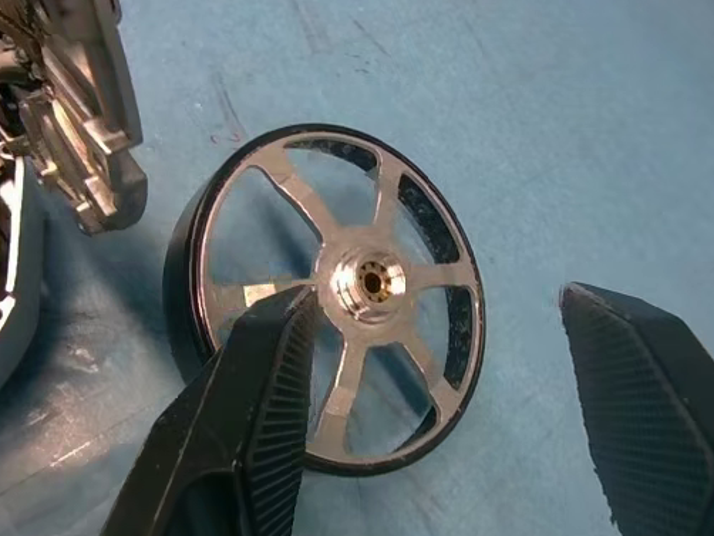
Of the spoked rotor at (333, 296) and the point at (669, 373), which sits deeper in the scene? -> the spoked rotor at (333, 296)
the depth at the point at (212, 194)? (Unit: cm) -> roughly 13.1 centimeters
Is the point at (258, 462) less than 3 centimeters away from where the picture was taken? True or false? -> false
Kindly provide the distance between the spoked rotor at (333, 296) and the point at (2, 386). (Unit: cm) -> roughly 7.1 centimeters
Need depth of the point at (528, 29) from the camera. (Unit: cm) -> roughly 24.1 centimeters
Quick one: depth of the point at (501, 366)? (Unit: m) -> roughly 0.174 meters
